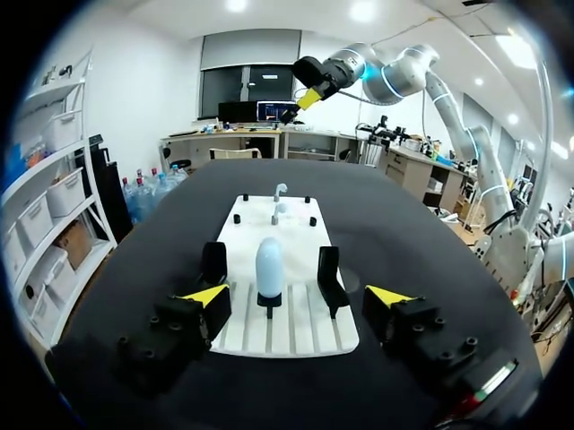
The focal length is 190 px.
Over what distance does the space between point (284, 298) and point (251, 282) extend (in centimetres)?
4.1

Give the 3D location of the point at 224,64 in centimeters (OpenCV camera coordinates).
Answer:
(-114.3, -247.4, 211.5)

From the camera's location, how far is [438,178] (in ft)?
6.006

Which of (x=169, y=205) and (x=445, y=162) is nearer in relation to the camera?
(x=169, y=205)

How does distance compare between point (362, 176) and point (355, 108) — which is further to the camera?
point (355, 108)

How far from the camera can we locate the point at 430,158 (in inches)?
77.25

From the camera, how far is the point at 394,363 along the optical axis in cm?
11.7

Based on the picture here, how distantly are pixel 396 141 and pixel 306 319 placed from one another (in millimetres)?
2254

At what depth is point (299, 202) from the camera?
0.368 meters

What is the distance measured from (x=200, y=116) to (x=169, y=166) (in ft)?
4.020

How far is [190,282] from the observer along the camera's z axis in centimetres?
18.4

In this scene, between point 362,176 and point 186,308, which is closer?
point 186,308

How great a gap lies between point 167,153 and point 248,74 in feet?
5.808

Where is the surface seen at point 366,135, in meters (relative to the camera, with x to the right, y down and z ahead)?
(0.961, -1.135, 2.273)

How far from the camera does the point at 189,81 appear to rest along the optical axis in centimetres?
212.7

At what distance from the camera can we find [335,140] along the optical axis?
2.543 meters

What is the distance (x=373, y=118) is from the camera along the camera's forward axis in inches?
100.39

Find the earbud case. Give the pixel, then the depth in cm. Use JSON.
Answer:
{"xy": [269, 267], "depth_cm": 14.9}
